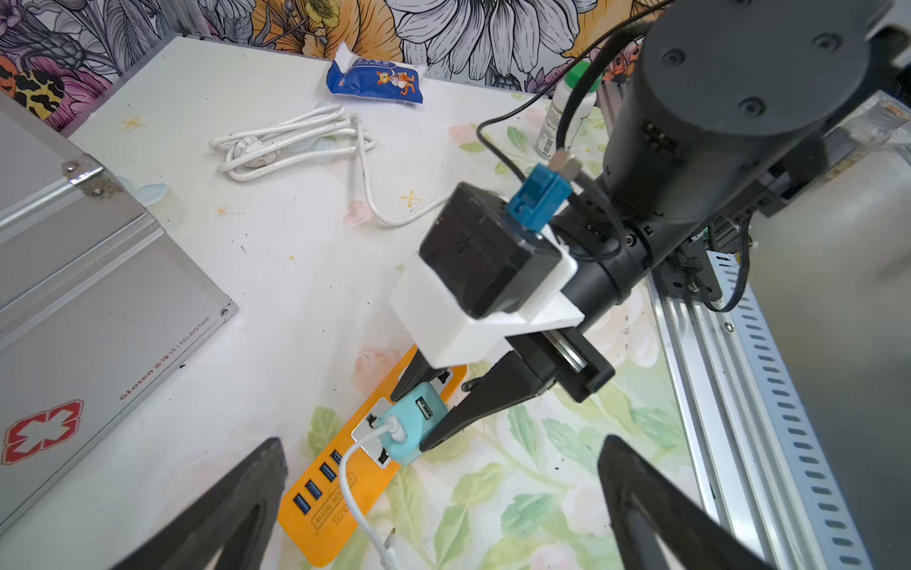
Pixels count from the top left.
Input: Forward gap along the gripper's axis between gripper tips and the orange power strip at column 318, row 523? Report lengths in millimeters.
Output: 55
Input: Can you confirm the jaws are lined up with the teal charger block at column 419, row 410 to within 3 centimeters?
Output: Nope.
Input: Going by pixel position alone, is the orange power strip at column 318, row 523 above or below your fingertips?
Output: Below.
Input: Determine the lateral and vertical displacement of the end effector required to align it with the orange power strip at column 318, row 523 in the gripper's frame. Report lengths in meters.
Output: left: 0.083, down: 0.140
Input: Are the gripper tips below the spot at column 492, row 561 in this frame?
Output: Nope.
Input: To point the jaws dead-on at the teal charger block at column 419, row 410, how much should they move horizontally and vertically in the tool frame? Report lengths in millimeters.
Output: left: 15, down: 57
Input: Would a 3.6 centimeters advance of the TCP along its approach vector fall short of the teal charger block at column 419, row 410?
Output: Yep.
